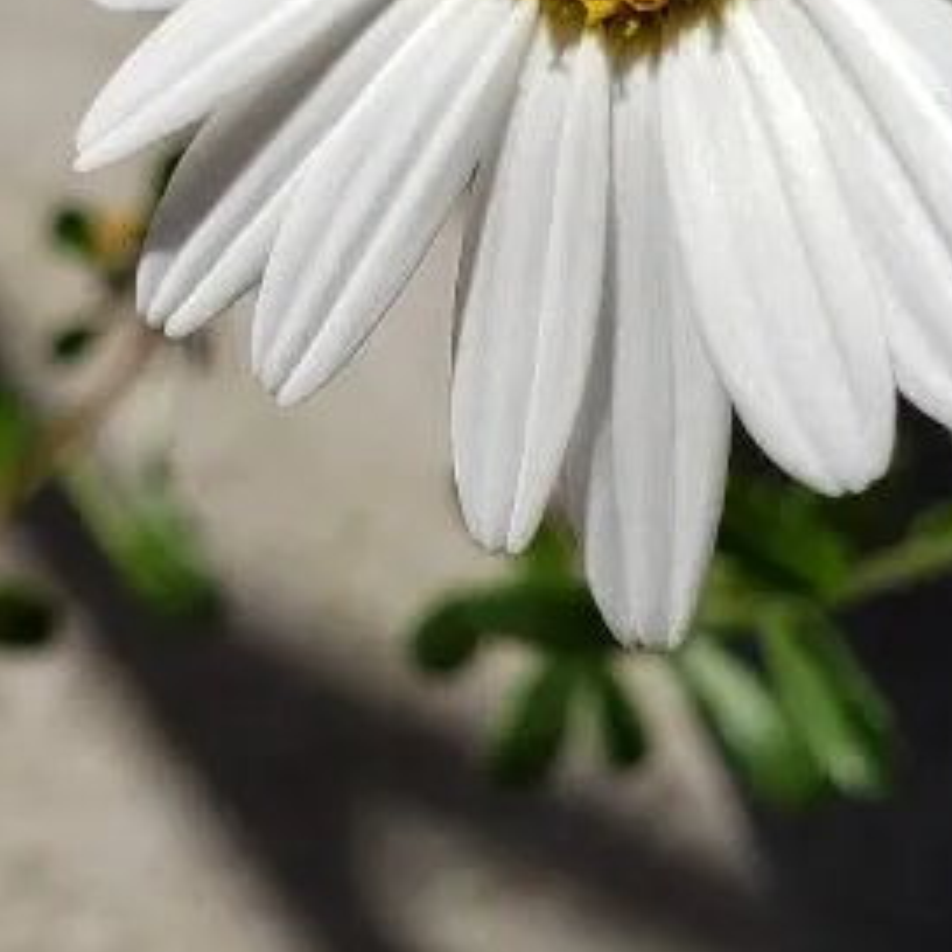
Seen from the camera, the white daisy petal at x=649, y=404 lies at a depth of 0.137m.
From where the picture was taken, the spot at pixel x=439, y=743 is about 0.233m away.
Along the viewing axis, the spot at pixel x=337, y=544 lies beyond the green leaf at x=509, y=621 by 0.043m.
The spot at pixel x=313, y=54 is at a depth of 0.141m.
